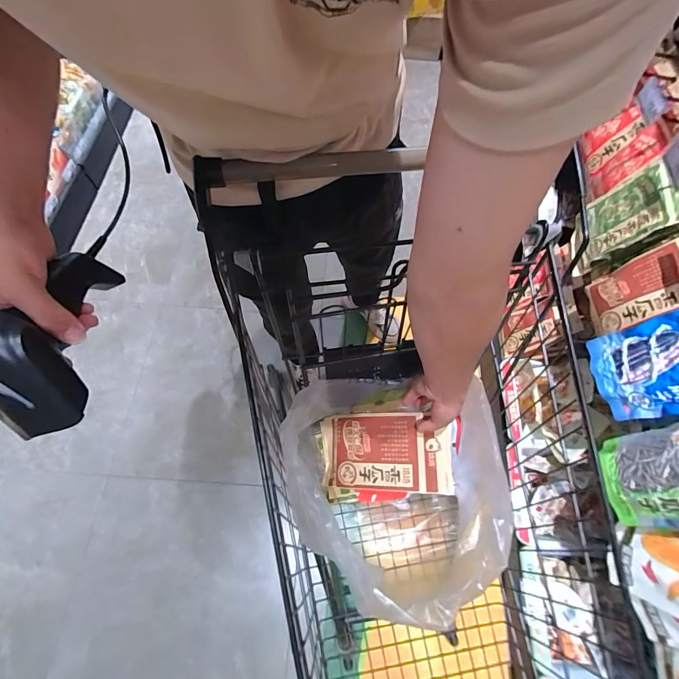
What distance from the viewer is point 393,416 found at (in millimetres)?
600

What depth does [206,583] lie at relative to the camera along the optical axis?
94.0cm

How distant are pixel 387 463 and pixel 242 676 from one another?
0.795 meters

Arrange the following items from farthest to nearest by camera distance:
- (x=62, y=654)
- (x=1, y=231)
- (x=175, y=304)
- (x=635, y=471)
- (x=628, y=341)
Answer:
1. (x=175, y=304)
2. (x=62, y=654)
3. (x=628, y=341)
4. (x=635, y=471)
5. (x=1, y=231)

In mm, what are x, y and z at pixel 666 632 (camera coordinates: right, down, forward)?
(544, 486, 563)

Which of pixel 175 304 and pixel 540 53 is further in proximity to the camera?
pixel 175 304

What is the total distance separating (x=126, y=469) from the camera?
3.512ft

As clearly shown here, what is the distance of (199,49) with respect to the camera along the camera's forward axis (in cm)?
20.0

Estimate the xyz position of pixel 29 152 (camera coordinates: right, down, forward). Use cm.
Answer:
(-25.3, -15.3, 27.7)

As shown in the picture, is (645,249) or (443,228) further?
(645,249)

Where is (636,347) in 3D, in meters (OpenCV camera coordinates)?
(0.561, 0.015, 0.641)

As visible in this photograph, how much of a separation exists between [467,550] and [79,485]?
1122mm

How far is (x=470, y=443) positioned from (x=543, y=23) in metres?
0.583

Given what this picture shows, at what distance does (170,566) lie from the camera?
950mm

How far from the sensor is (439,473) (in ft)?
1.780

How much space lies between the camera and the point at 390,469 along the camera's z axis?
0.568m

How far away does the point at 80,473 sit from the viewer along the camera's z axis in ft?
3.445

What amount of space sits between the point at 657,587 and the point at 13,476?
162.1 centimetres

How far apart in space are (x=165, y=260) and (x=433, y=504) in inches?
52.59

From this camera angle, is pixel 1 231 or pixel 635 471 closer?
pixel 1 231

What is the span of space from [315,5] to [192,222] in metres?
1.447

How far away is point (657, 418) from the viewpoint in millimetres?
628

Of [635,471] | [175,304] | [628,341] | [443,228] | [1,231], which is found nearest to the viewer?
[443,228]
